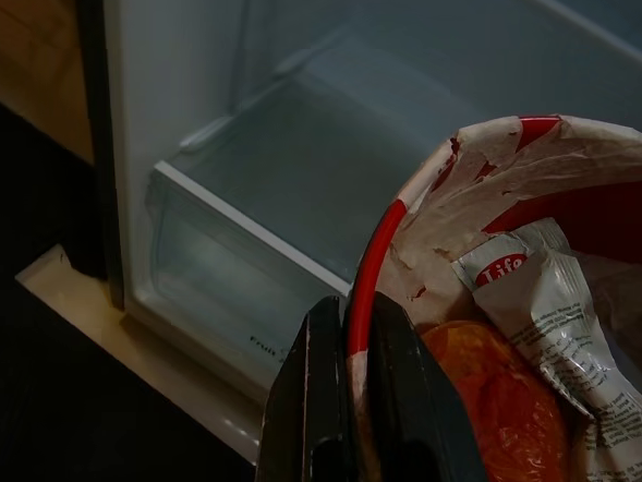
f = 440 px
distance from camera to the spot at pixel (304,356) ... 3.0 inches
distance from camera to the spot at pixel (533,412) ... 4.6 inches
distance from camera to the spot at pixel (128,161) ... 13.5 inches
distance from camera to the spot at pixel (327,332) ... 3.2 inches
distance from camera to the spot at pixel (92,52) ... 10.9 inches
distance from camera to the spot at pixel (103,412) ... 19.8 inches
